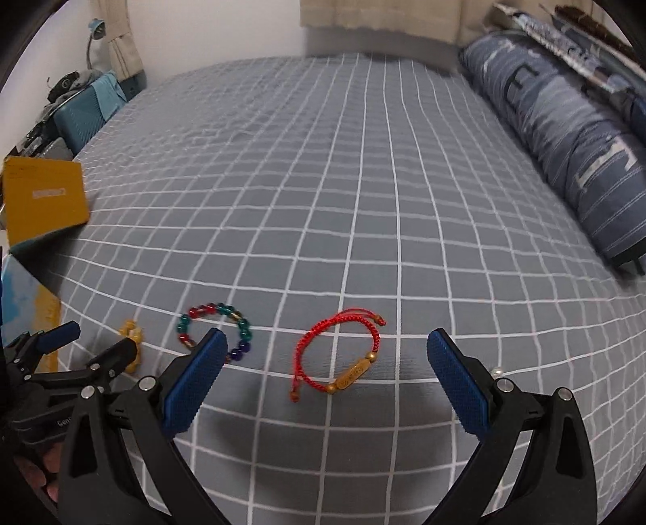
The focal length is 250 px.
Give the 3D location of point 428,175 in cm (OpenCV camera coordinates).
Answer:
(14.8, -13.3, 34.0)

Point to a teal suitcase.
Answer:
(87, 111)

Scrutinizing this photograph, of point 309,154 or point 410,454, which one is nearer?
point 410,454

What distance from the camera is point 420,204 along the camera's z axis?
0.294 m

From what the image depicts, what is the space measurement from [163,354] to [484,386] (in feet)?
0.756

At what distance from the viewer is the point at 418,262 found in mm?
237

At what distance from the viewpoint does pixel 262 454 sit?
0.135m

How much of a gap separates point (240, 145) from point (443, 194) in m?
0.349

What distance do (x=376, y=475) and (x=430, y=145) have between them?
0.486 meters

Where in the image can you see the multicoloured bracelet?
(244, 334)

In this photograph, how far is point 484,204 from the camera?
0.299m

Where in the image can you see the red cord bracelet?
(343, 355)

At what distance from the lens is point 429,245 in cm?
25.1

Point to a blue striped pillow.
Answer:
(565,133)

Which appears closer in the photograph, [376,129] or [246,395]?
[246,395]

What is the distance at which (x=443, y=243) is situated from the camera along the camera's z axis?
0.829ft

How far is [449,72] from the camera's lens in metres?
0.652

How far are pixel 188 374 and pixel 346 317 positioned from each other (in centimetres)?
14.0

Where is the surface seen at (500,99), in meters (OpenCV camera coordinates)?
(0.476, -0.460, 0.460)

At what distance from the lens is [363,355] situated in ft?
0.595

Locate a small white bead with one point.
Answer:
[497, 370]

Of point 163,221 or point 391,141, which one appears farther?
point 391,141
